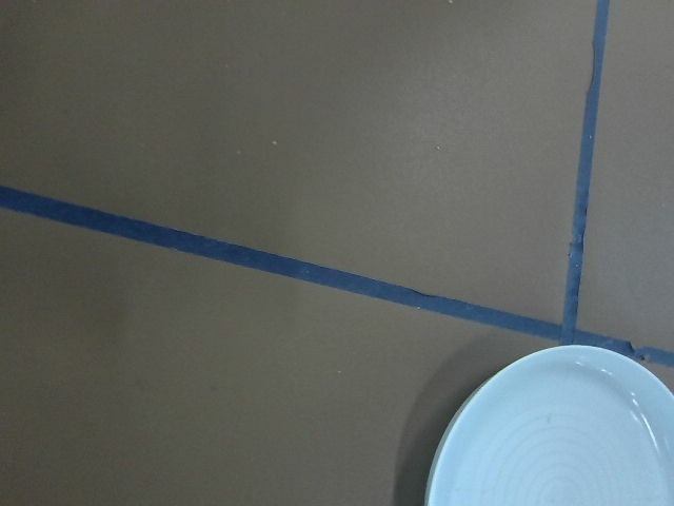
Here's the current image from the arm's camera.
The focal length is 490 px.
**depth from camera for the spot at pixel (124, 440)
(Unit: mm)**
242mm

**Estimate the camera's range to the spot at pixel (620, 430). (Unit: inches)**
11.8in

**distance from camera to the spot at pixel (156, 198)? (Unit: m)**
0.260m

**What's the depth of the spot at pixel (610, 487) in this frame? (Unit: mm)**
295mm

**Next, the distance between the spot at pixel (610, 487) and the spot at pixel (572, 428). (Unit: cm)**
4.5cm

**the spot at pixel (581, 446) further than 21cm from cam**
Yes

